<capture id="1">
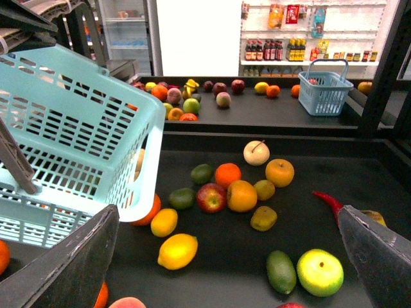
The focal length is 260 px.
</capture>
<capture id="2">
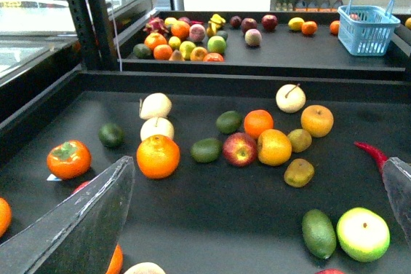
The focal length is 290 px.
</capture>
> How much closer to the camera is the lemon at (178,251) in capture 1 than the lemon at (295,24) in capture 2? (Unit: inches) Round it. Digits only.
43
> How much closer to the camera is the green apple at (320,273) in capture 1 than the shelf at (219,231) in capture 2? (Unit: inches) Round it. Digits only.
3
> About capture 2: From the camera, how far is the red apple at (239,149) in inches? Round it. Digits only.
26
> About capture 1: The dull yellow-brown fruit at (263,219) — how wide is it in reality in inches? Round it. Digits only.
2
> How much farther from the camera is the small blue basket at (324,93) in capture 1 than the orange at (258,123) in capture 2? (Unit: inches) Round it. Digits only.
20
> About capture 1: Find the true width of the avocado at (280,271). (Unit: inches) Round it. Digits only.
2
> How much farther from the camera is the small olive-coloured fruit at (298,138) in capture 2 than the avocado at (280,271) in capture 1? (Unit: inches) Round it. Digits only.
9
